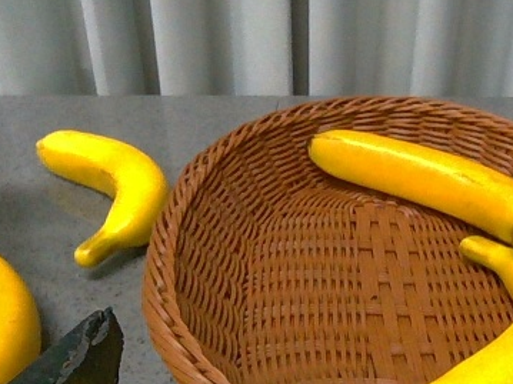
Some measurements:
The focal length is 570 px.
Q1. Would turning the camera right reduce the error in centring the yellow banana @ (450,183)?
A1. yes

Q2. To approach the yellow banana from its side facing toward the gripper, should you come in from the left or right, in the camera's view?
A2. left

